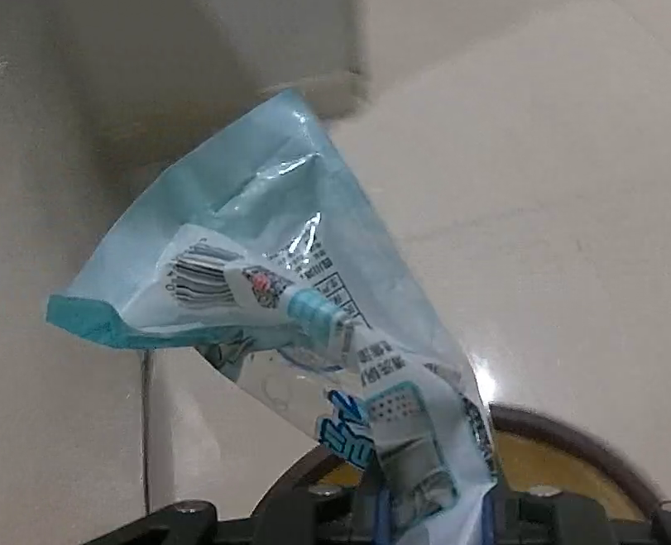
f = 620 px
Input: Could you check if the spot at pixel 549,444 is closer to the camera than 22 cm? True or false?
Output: false
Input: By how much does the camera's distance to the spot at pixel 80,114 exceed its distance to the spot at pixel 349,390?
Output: My estimate is 56.3 cm.
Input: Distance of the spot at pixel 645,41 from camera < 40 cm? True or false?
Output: false
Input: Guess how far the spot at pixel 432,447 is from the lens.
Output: 11.6 cm from the camera.
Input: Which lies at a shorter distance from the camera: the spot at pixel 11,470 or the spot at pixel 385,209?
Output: The spot at pixel 11,470.
